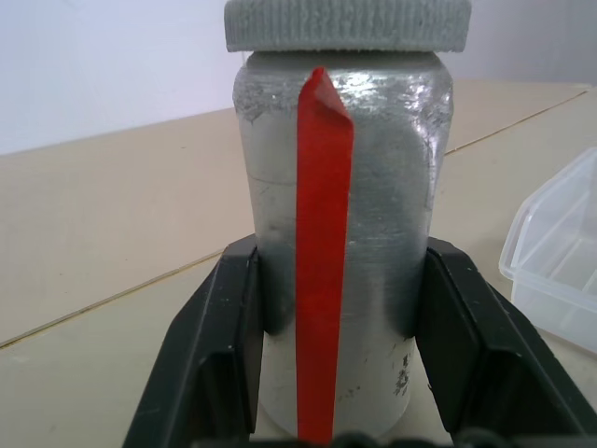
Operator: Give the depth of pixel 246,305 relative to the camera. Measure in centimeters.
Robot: That's 6.8 cm.
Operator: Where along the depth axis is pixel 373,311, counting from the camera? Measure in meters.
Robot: Its depth is about 0.075 m.
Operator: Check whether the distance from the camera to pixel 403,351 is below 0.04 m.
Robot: No
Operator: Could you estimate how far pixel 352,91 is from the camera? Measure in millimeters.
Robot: 60 mm, roughly.
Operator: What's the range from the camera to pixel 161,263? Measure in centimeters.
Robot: Close to 20.7 cm.
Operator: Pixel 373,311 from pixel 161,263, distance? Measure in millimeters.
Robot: About 161 mm.
